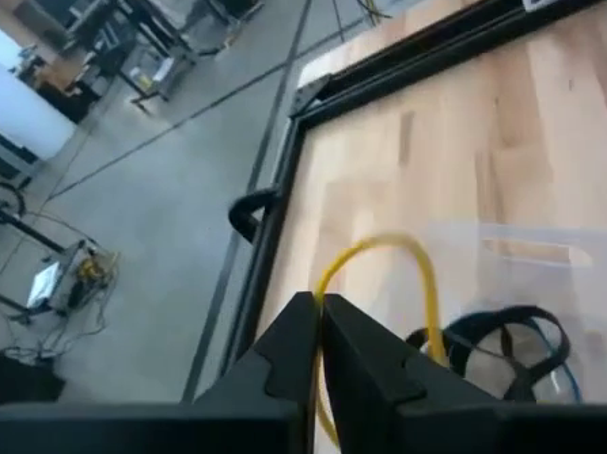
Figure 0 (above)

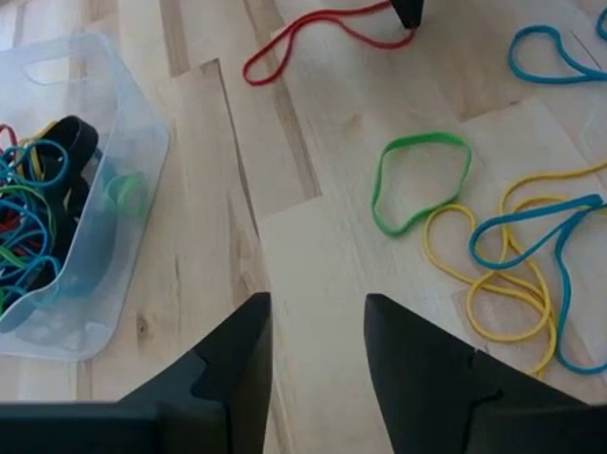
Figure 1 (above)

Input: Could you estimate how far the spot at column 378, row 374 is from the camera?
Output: 0.10 m.
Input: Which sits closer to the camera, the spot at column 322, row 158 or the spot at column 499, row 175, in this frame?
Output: The spot at column 499, row 175.
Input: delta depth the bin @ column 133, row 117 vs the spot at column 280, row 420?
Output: 0.08 m.
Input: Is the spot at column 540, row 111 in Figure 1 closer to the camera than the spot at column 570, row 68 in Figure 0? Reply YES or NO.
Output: YES.
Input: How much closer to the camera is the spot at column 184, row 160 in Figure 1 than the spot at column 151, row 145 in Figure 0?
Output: 3.52 m.
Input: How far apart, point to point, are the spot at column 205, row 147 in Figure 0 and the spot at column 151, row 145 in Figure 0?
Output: 0.98 m.
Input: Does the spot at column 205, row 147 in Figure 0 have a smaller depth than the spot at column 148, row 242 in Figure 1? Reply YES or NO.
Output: NO.
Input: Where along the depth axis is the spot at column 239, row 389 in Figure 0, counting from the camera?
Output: 0.06 m.
